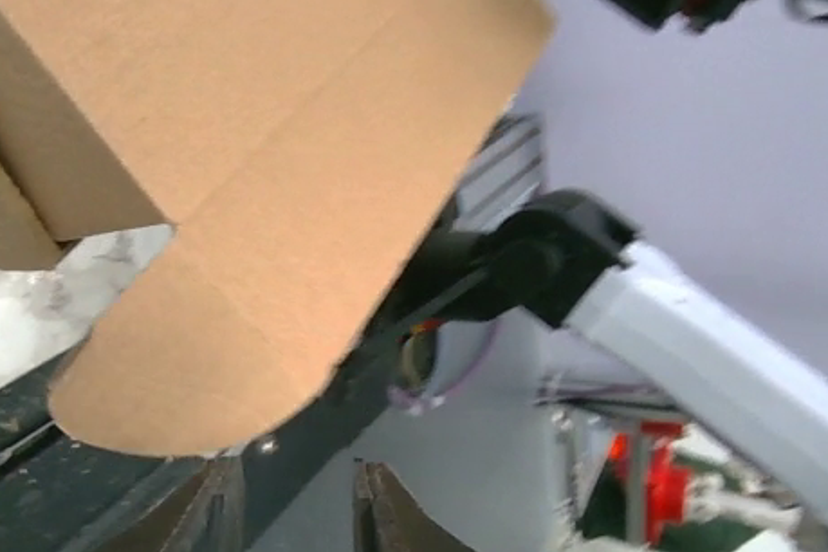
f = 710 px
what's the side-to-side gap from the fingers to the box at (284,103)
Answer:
Left 6mm
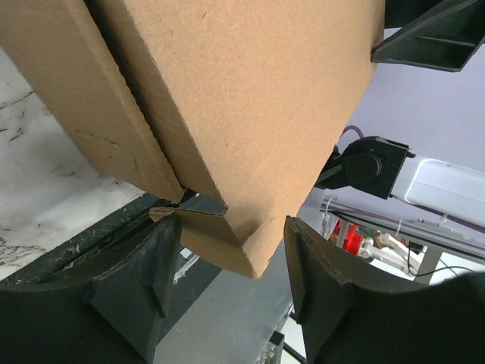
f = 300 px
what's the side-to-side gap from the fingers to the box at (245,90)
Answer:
Right 7mm
